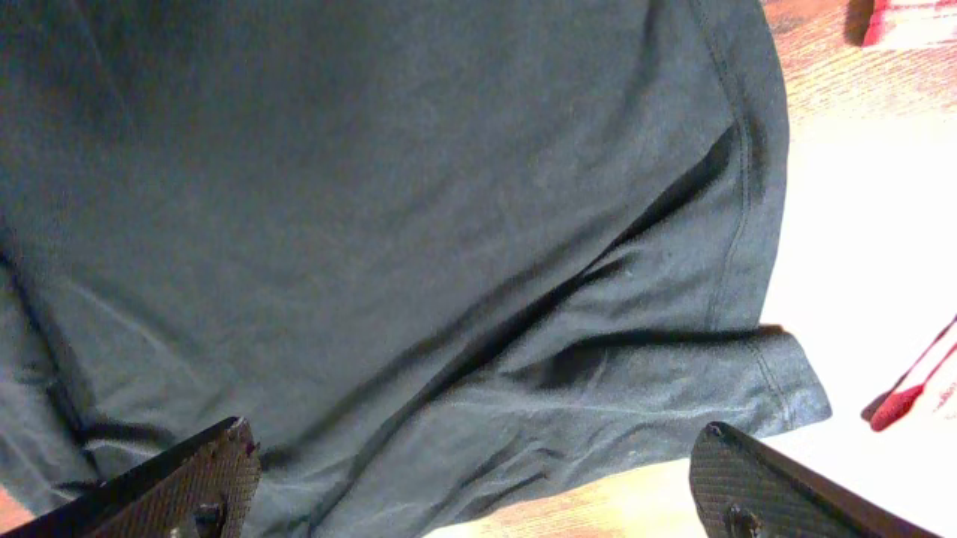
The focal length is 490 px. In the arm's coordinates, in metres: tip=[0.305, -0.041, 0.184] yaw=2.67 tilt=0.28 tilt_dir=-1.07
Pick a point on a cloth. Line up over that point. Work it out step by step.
Cloth: pixel (394, 218)
Going straight down, the gripper lands at: (554, 238)
Gap right in the image ≈ -0.098 m
Gap up in the image ≈ 0.007 m
Image right, in the arm's axes = (cos(yaw), sin(yaw)) = (cos(2.67), sin(2.67)) = (-0.891, 0.454)
Image up, in the arm's axes = (-sin(yaw), cos(yaw)) = (-0.454, -0.891)
Move = gap right × image right + gap up × image up = -0.098 × (-0.891, 0.454) + 0.007 × (-0.454, -0.891) = (0.084, -0.051) m
Target = tip + move = (0.305, -0.041) + (0.084, -0.051) = (0.389, -0.092) m
Length of the move = √(0.084² + (-0.051)²) = 0.098 m
Lined up already (within 0.02 m)? 0.098 ≥ 0.02, so no
